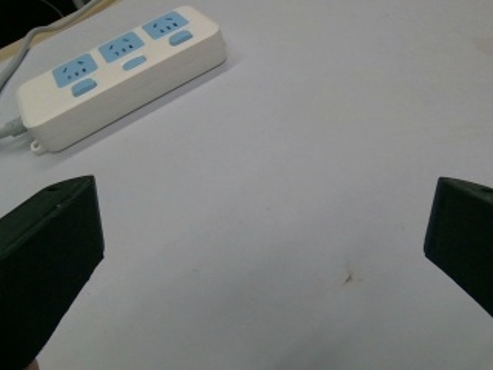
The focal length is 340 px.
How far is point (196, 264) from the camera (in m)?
0.18
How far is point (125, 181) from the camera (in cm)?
22.4
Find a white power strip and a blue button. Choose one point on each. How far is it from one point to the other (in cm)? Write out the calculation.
White power strip: pixel (79, 96), depth ≈ 24.5 cm
Blue button: pixel (182, 34), depth ≈ 26.2 cm
Difference across the image ≈ 9.0 cm
Depth difference = 26.2 − 24.5 = 1.7 cm
Total distance = √(difference across the image² + depth difference²) = √(9.0² + 1.7²) = 9.2 cm
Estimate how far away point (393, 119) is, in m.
0.21
